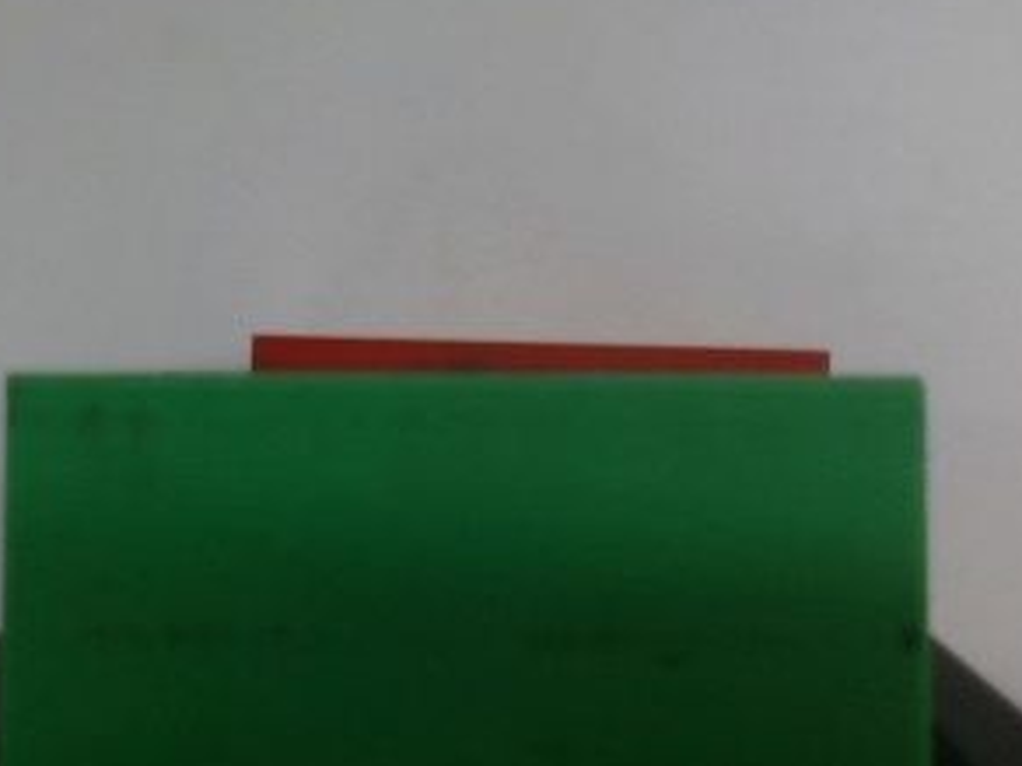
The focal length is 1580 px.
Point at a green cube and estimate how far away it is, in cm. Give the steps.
Location: (467, 645)
Edge pixels: (1, 650), (929, 650)
Size in the image = 929 - 1 = 928 px
Physical size ~ 4.9 cm
Depth = focal length * physical size / size in the image = 1580 * 4.9 / 928 = 8.3 cm
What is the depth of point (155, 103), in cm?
17.5
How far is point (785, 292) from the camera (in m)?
0.17
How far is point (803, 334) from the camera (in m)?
0.17
